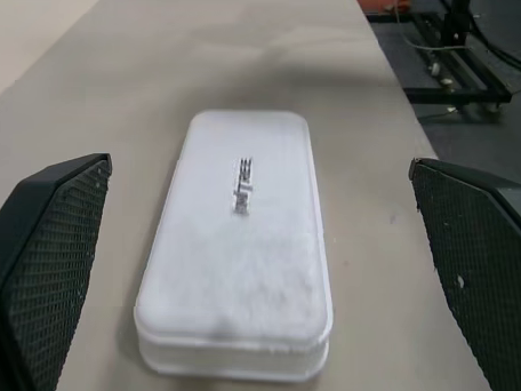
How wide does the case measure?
0.084 m
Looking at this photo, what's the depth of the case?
0.224 m
